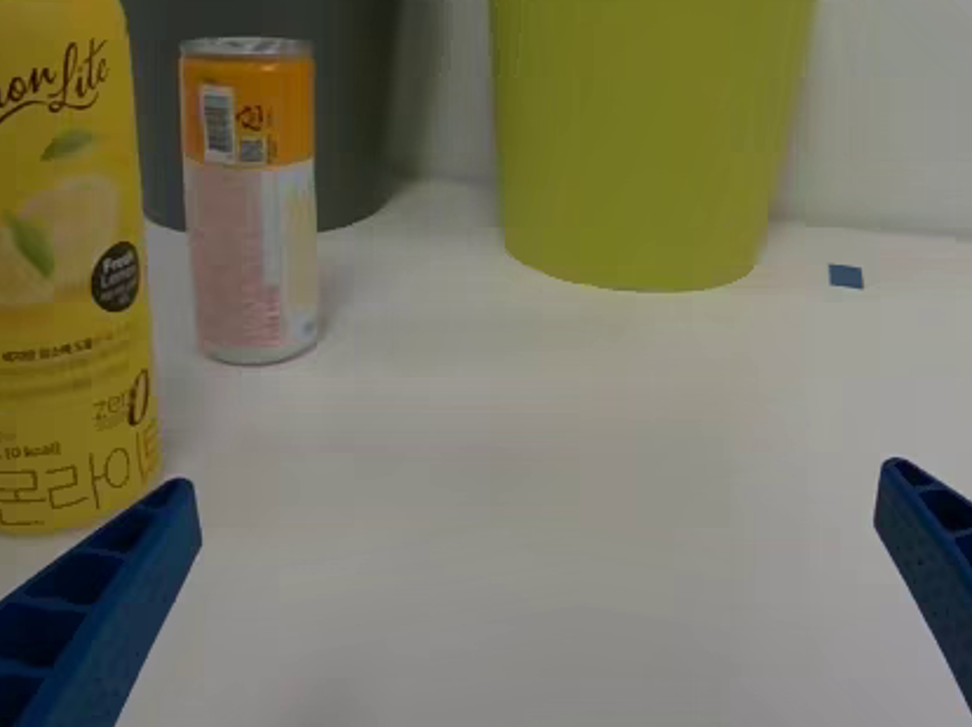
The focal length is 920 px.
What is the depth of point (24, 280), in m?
0.251
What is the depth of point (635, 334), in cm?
45.1
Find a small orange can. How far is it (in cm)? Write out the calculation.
Location: (250, 120)
Edge pixels: (186, 201), (312, 198)
Span in pixels = sqrt((312 - 186)^2 + (201 - 198)^2) = 126 px
Physical span: about 5.0 cm
Distance = focal length * physical span / span in pixels = 920 * 5.0 / 126 = 36.5 cm
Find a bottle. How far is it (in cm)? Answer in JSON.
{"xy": [66, 397], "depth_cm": 26.7}
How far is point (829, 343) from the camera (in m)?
0.451
